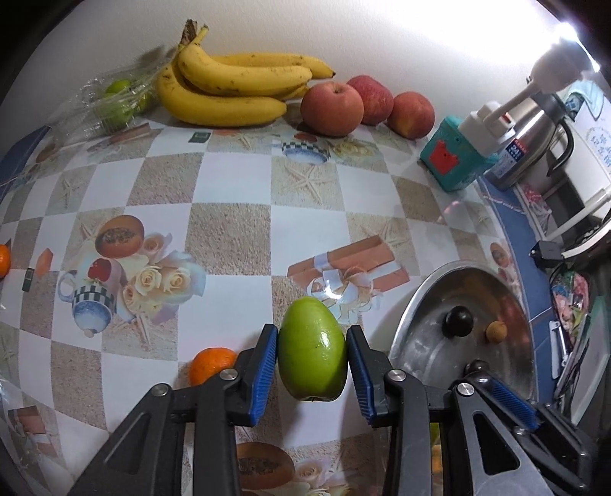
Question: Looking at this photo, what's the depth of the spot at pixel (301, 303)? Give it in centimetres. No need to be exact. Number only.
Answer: 12

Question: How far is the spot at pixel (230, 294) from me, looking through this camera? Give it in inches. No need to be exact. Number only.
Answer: 6

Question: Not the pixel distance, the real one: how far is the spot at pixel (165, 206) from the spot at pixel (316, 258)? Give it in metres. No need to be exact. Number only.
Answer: 0.13

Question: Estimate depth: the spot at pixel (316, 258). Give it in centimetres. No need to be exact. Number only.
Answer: 18

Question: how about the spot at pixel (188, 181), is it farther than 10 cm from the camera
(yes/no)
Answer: Yes

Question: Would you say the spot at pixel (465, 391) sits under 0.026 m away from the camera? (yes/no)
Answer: No

